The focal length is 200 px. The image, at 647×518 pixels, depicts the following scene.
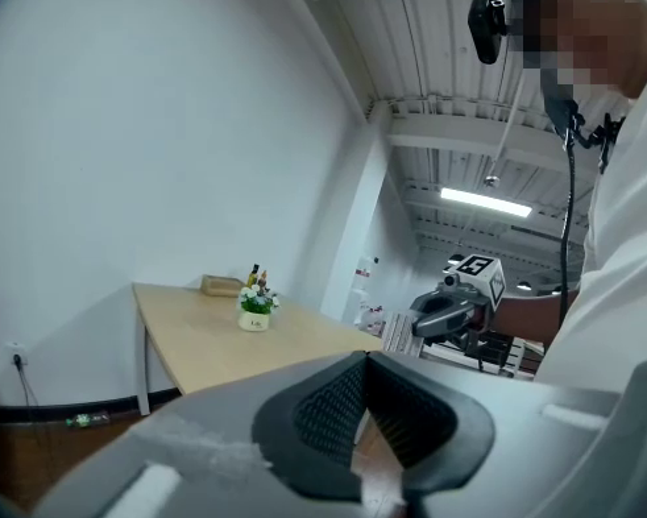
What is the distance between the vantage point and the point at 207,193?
93.7 centimetres

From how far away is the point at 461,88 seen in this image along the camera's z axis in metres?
1.119

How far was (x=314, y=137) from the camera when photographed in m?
1.337

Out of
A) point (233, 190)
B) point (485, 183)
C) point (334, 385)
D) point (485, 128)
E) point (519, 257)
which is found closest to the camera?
point (334, 385)

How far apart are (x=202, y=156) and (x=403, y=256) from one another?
13.452ft

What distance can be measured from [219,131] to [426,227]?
4336 mm

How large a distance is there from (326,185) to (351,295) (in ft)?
4.267

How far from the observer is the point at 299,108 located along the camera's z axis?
1151mm

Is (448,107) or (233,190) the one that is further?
(448,107)

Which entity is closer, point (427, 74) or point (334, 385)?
point (334, 385)

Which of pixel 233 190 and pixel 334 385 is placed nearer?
pixel 334 385

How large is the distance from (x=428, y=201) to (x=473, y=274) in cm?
356.9

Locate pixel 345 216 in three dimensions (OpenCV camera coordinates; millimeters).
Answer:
(180, -348, 1609)

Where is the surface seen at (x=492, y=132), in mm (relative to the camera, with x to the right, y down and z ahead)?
(1536, -1193, 1241)

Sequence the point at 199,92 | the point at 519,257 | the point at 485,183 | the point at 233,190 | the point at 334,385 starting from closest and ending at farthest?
1. the point at 334,385
2. the point at 199,92
3. the point at 233,190
4. the point at 485,183
5. the point at 519,257

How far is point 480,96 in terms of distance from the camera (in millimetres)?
1090

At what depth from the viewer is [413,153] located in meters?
2.388

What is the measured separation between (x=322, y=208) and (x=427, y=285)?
3568 mm

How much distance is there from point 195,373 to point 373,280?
3.072 meters

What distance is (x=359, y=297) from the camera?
7.391 feet

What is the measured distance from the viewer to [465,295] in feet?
0.846

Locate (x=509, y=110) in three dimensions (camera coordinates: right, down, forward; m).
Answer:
(1.592, -1.332, 1.016)

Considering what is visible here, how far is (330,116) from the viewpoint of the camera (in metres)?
1.376
